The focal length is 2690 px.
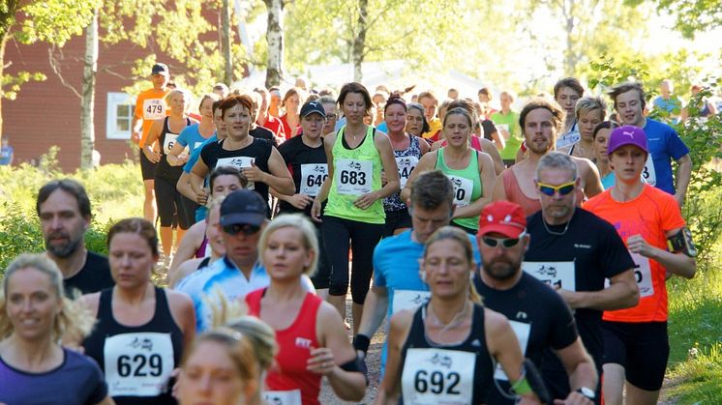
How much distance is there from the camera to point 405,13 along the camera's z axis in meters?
73.2

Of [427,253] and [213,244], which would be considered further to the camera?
[213,244]

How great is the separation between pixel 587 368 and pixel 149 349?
1.93 m

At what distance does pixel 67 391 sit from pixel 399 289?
3.64 metres

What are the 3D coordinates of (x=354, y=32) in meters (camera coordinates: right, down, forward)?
(-0.17, -4.71, 74.31)

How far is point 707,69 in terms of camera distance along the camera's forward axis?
151 ft

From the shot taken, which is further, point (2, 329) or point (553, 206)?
point (553, 206)

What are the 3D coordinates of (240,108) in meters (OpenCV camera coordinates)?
(-0.97, -0.75, 21.53)

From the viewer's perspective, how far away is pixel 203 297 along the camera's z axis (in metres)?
11.7

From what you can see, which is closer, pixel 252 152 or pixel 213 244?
pixel 213 244

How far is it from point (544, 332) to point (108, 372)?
1.93 m

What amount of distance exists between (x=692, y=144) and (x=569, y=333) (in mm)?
14905

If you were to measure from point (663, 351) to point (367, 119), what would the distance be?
11.9m

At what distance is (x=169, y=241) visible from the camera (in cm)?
3077

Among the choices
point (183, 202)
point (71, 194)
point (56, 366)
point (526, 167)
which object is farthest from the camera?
point (183, 202)

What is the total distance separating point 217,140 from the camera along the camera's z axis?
2262 centimetres

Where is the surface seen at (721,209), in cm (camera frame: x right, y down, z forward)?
(373, 7, 2783)

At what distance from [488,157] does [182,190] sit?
3.06m

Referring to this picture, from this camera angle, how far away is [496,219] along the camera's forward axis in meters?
12.2

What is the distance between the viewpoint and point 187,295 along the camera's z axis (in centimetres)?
1213

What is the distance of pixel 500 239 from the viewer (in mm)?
12094

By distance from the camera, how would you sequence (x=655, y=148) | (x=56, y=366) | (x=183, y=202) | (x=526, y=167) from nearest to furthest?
(x=56, y=366)
(x=526, y=167)
(x=655, y=148)
(x=183, y=202)

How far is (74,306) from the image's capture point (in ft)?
35.9
